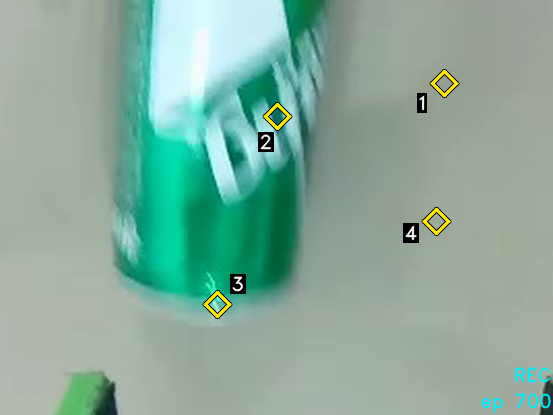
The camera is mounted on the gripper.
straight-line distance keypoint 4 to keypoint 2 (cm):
9.0
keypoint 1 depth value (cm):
22.1
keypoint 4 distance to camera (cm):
23.9
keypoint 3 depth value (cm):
18.4
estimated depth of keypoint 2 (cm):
17.0
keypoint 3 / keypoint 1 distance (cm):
9.8
